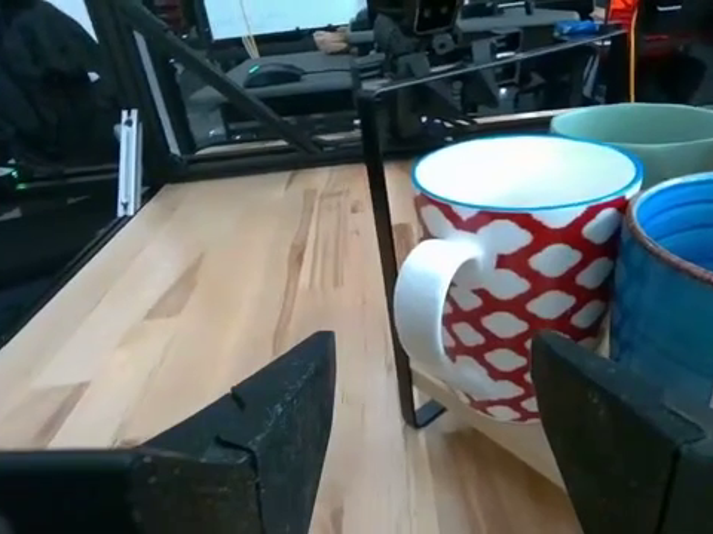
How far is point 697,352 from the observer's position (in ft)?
0.37

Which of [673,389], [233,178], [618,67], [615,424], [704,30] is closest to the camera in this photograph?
[615,424]

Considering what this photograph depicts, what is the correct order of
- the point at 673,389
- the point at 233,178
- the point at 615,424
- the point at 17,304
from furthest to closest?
the point at 233,178 > the point at 17,304 > the point at 673,389 > the point at 615,424

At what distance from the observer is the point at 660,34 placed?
1991 mm

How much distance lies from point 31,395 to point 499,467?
30.6 cm

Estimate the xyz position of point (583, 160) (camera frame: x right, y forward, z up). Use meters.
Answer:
(0.090, 0.184, 0.042)

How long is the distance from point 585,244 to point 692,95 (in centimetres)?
296.0

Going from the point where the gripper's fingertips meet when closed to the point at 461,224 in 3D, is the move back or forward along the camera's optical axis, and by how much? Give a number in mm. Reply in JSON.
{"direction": "forward", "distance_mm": 51}

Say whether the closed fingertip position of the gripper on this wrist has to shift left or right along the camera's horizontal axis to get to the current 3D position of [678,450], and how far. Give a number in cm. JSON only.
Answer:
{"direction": "right", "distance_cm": 2.1}

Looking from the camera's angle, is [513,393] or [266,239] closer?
[513,393]

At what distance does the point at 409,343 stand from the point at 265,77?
3.030ft

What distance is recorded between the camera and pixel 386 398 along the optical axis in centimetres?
29.1

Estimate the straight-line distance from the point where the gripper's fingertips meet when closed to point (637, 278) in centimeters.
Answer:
6.4

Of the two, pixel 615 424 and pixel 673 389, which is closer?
pixel 615 424

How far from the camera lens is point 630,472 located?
0.219 feet

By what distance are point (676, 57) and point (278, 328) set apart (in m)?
2.74

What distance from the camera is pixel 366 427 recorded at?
27.2cm

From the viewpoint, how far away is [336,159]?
704 mm

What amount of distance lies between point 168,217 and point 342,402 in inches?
16.06

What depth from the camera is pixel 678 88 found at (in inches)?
93.23

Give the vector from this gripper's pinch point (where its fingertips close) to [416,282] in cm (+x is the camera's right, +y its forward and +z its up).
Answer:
(0.0, 4.2, 1.4)

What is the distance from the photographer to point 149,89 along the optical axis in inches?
25.91

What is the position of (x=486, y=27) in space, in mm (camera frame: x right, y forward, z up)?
(247, 894, 456)

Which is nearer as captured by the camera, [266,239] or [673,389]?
[673,389]

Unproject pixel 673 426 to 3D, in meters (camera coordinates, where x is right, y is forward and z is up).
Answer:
(0.042, 0.061, -0.021)

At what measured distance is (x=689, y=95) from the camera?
2395 millimetres

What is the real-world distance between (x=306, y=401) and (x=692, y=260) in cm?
15.6
